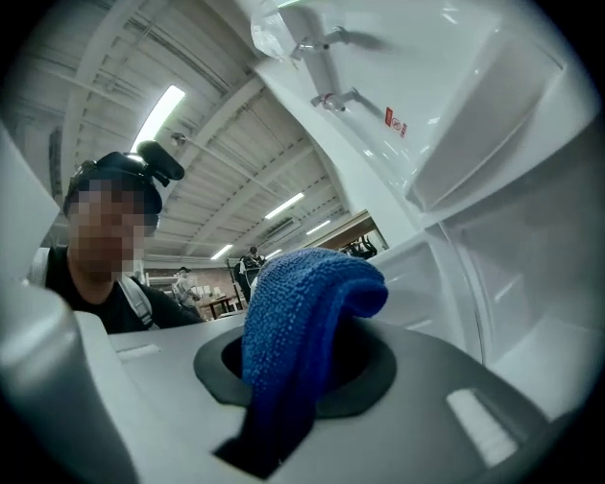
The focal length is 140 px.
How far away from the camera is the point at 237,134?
1.843 m

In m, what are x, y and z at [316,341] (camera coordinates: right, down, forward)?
(0.007, 0.048, 0.062)

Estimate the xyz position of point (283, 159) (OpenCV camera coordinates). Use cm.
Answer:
(-36.3, -158.3, 256.9)

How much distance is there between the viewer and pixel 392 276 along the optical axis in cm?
26.1

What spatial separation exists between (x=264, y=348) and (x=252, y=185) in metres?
3.120

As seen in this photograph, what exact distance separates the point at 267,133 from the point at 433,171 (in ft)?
8.908

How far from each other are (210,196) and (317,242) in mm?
2517

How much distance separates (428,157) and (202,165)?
9.205 feet

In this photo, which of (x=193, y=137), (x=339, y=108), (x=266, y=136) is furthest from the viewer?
(x=266, y=136)

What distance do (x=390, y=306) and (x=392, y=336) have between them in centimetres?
27.0

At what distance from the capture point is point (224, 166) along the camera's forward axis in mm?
2178

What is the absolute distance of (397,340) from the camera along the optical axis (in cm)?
5.9

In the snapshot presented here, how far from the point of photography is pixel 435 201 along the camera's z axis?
0.439ft

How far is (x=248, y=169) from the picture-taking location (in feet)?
8.290

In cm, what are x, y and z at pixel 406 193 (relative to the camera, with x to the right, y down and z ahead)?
(13.1, -6.0, 15.5)

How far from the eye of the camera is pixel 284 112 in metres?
1.827

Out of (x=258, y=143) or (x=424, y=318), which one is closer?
(x=424, y=318)

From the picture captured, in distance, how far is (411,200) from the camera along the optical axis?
0.166m

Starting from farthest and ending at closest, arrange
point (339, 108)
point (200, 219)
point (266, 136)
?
point (200, 219)
point (266, 136)
point (339, 108)

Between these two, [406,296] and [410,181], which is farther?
[406,296]

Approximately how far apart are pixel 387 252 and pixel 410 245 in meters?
0.044

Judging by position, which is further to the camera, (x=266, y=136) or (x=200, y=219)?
(x=200, y=219)

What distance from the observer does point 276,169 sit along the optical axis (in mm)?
2617
